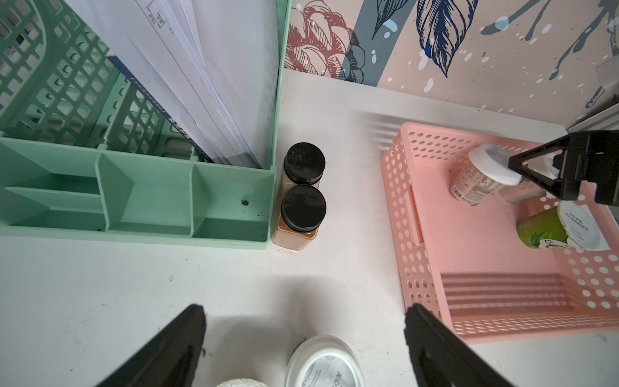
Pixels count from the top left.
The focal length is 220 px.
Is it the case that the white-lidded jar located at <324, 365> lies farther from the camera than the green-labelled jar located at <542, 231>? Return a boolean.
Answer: false
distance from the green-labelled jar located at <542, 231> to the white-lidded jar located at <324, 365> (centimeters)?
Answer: 39.8 cm
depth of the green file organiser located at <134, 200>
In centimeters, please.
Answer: 24.7 cm
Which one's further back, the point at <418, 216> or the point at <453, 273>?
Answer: the point at <453, 273>
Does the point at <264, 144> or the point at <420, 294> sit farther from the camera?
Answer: the point at <264, 144>
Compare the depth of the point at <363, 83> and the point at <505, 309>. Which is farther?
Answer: the point at <363, 83>
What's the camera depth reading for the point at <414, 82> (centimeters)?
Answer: 45.9 cm
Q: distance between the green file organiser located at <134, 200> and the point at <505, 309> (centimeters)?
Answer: 52.3 cm
